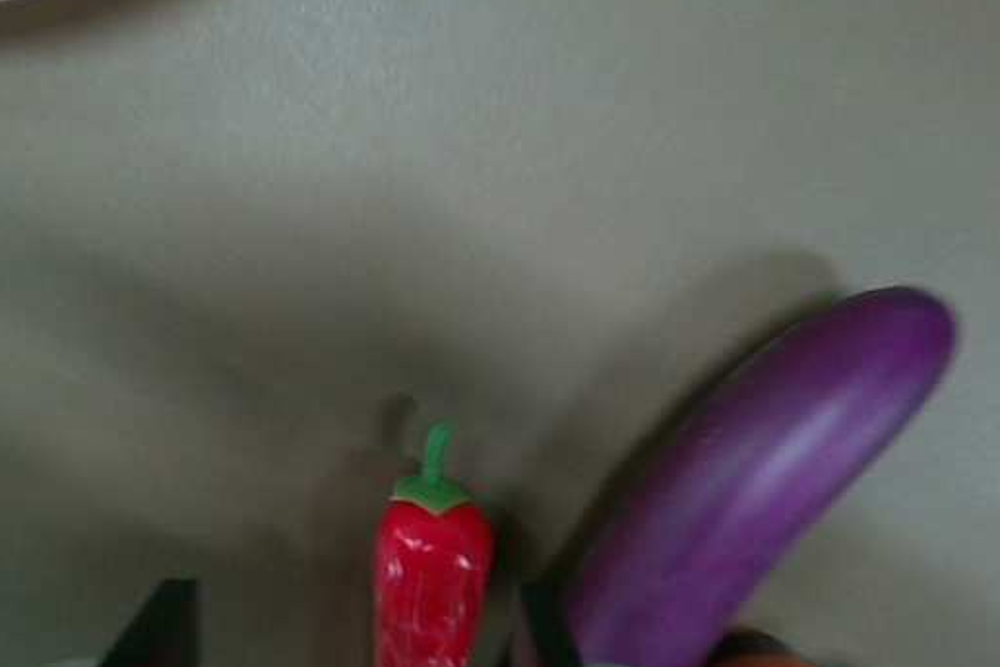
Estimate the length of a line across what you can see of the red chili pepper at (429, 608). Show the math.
Actual size ≈ 2.9 cm
Edge pixels: (375, 602), (479, 615)
Apparent size = √((479 − 375)² + (615 − 602)²) = 105 px
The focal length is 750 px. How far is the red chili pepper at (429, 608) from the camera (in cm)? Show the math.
Depth = focal length × actual size ÷ apparent size = 750 × 2.9 ÷ 105 = 20.7 cm
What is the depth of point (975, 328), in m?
0.219
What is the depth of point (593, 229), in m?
0.201
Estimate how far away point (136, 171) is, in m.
0.186
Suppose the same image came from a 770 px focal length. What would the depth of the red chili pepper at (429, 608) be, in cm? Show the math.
Depth = focal length × actual size ÷ apparent size = 770 × 2.9 ÷ 105 = 21.3 cm
